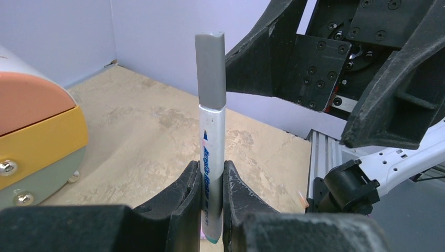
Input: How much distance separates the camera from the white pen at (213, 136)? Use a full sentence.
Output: The distance from the camera to the white pen at (213, 136) is 10.4 centimetres.
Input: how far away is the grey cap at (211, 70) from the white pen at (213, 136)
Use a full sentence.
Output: A straight line from the white pen at (213, 136) to the grey cap at (211, 70) would be 3.0 centimetres long.
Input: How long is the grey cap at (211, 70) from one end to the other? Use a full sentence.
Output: In real life, the grey cap at (211, 70) is about 3.1 centimetres long.
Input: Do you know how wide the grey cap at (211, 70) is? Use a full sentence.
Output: The real-world width of the grey cap at (211, 70) is close to 1.1 centimetres.
